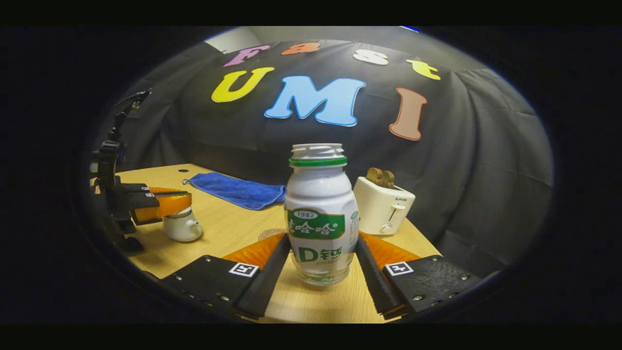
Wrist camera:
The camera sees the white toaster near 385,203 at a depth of 30.6 cm.
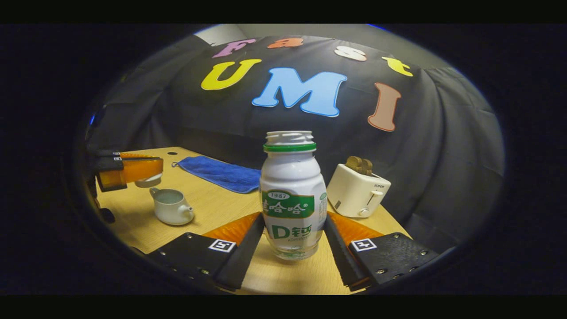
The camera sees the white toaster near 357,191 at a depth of 30.4 cm.
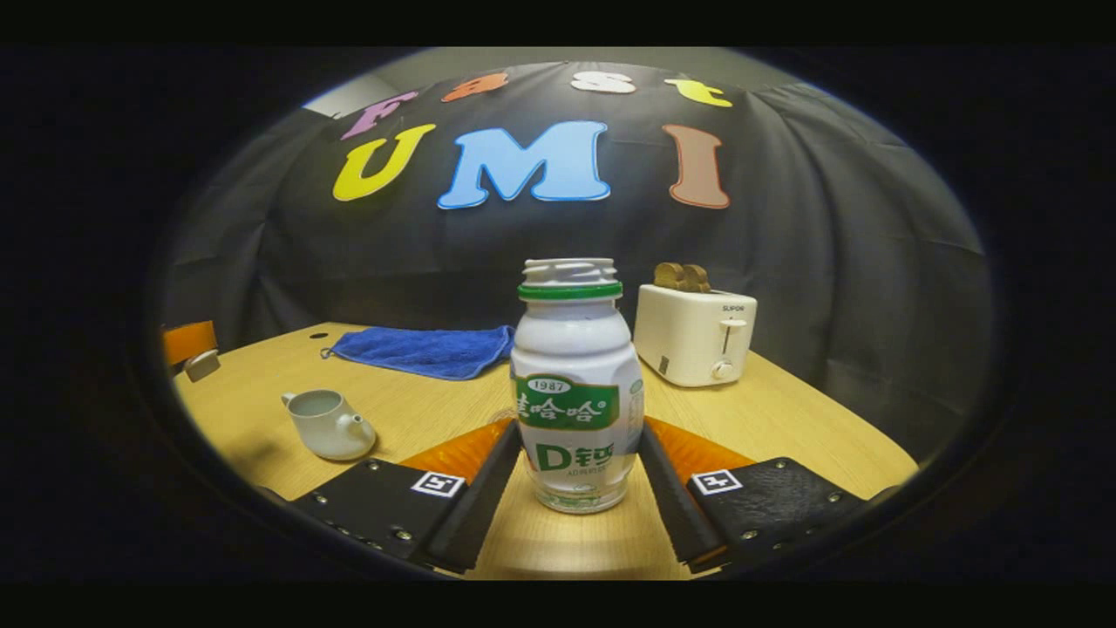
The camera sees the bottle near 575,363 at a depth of 9.6 cm.
